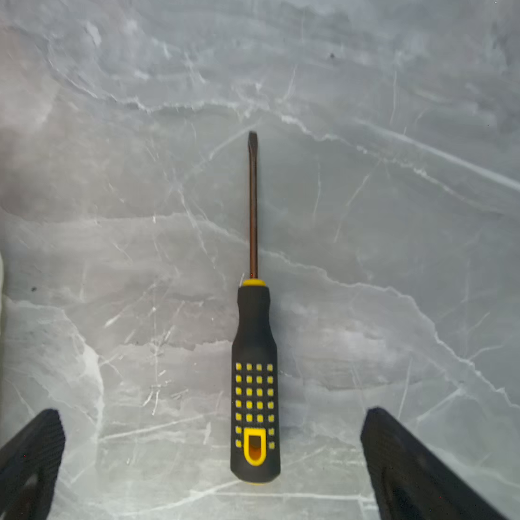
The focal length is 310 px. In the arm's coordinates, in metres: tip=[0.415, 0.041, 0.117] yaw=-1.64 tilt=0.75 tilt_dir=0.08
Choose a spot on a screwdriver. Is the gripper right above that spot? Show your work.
Screwdriver: at (254, 352)
Going straight down, the gripper lands at: (236, 389)
Error right in the picture ~ 0.011 m
Error up in the picture ~ 0.018 m
Picture right, in the arm's axes = (cos(yaw), sin(yaw)) = (cos(-1.64), sin(-1.64)) = (-0.069, -0.998)
Picture up, in the arm's axes = (-sin(yaw), cos(yaw)) = (0.998, -0.069)
Move = error right * picture right + error up * picture up = 0.011 * (-0.069, -0.998) + 0.018 * (0.998, -0.069) = (0.017, -0.012) m
Goal = tip + move = (0.415, 0.041) + (0.017, -0.012) = (0.432, 0.029) m
Distance to move = sqrt(0.017**2 + (-0.012)**2) = 0.021 m
Lined up (within 0.02 m)? 0.021 >= 0.02, so no
